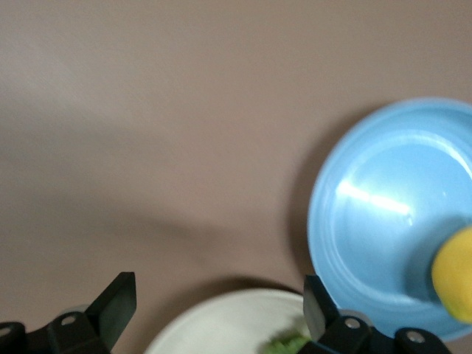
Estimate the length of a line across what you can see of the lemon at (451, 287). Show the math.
Physical size ≈ 6.0 cm
Edges: (451, 237), (451, 315)
Apparent size = 315 - 237 = 78 px
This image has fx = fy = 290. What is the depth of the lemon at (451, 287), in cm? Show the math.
Distance from the camera = focal length × physical size / apparent size = 290 × 6.0 / 78 = 22.3 cm
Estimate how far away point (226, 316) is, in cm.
23.0
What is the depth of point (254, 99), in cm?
23.4
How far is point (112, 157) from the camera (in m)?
0.227
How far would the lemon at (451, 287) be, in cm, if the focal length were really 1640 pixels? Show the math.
Distance from the camera = focal length × physical size / apparent size = 1640 × 6.0 / 78 = 126.2 cm
